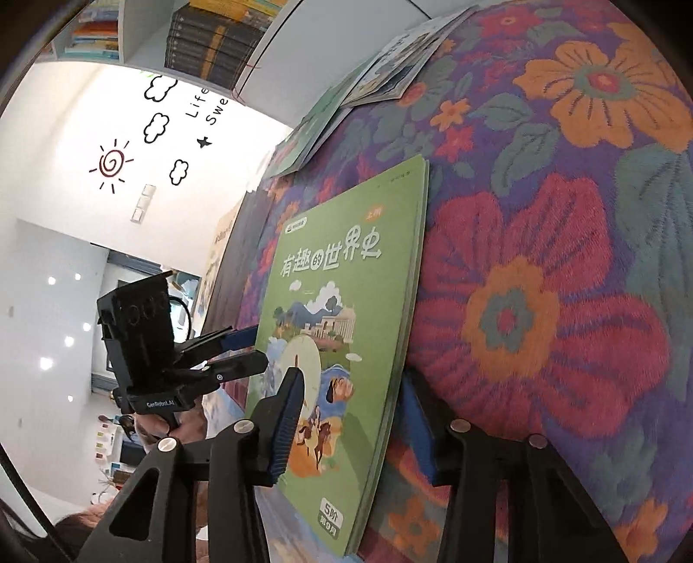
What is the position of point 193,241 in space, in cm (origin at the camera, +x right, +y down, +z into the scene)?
(-98.0, -40.6, 143.1)

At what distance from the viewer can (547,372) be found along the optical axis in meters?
0.062

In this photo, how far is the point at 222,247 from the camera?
351 mm

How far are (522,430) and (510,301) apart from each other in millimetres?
43

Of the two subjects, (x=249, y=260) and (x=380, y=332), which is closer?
(x=380, y=332)

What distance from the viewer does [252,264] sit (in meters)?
0.333

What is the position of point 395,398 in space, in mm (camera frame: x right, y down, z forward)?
(18, 37, 101)

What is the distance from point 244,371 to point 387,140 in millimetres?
213

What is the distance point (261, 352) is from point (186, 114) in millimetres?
1933

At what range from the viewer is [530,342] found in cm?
6.9

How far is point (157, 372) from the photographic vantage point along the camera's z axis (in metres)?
0.213

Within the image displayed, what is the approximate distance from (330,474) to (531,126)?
7.31 inches

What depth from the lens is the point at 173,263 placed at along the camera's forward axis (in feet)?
4.537

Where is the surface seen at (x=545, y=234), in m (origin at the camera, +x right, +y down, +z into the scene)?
(0.067, -0.024, 0.070)

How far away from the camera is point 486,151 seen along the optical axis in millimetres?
96

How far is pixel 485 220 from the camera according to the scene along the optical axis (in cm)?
9.2

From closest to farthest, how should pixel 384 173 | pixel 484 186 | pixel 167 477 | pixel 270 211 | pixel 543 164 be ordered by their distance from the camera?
1. pixel 167 477
2. pixel 543 164
3. pixel 484 186
4. pixel 384 173
5. pixel 270 211

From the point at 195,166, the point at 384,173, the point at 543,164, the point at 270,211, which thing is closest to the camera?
the point at 543,164

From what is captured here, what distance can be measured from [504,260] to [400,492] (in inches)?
4.05

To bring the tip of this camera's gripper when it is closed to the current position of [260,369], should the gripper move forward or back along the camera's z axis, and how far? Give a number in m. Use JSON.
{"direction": "forward", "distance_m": 0.077}

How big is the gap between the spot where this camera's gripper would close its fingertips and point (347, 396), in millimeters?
14

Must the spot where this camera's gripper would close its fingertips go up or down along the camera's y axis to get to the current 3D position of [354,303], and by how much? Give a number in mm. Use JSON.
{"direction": "up", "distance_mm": 38}

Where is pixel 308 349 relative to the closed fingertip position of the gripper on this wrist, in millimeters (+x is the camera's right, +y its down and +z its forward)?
(-25, -12, 21)

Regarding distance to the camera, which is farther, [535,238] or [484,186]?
[484,186]

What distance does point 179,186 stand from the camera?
1.299 m

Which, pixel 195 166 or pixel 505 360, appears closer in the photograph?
pixel 505 360

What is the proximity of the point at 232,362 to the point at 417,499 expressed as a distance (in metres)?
0.180
